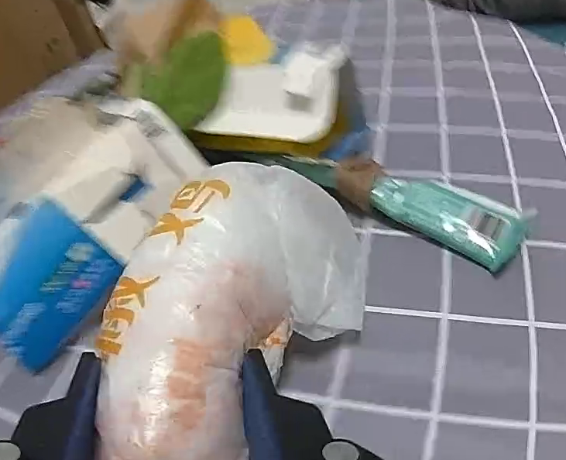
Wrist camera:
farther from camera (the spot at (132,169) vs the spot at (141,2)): The spot at (141,2).
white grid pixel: (557,310)
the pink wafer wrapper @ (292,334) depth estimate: Not in frame.
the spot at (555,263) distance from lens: 176 millimetres.
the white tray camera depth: 209 millimetres.
